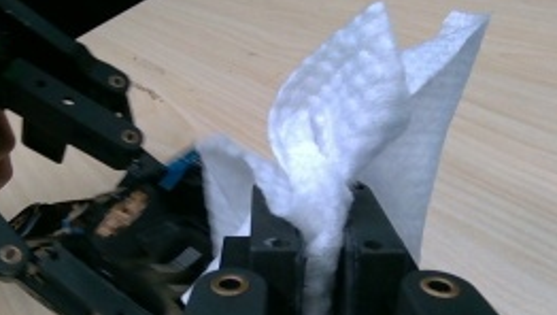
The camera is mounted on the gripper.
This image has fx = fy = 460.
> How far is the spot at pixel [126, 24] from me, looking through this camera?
Around 499 mm.
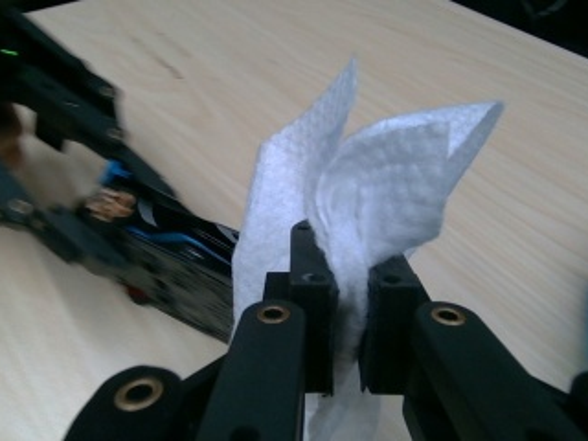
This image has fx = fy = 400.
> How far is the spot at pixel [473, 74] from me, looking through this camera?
Around 362 mm.
